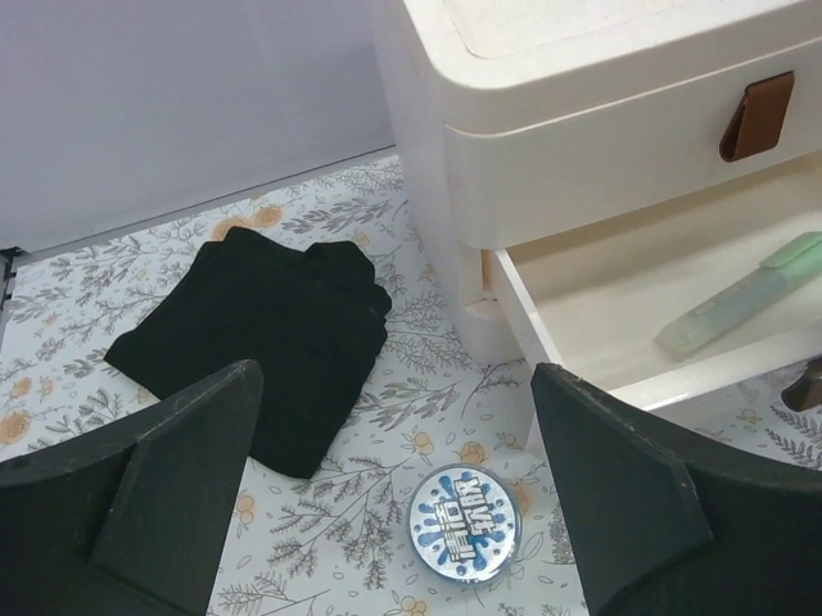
**Which side of the photo, bottom or top, should a crop start from so that the green highlighter seen at x=794, y=263 disappears before the brown drawer handle seen at x=754, y=128?**
bottom

**Would pulling the green highlighter seen at x=794, y=263 to the right bring it closer to the centre of the photo?**
no

